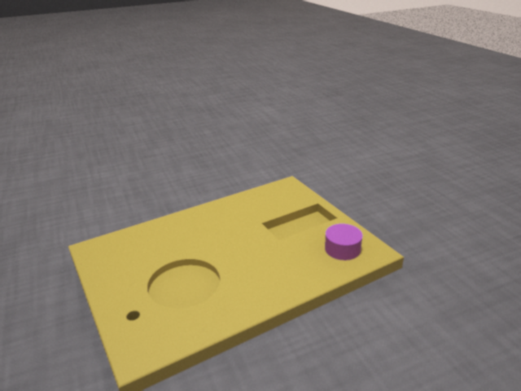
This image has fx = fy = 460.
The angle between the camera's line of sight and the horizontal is 31 deg.
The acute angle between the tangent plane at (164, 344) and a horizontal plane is 0 deg.
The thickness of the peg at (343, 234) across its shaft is 0.020 m.
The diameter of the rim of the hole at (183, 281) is 0.037 m.
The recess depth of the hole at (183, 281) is 0.004 m.
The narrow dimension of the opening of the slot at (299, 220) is 0.020 m.
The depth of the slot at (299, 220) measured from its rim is 0.006 m.
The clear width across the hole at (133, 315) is 0.006 m.
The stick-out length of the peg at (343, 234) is 0.010 m.
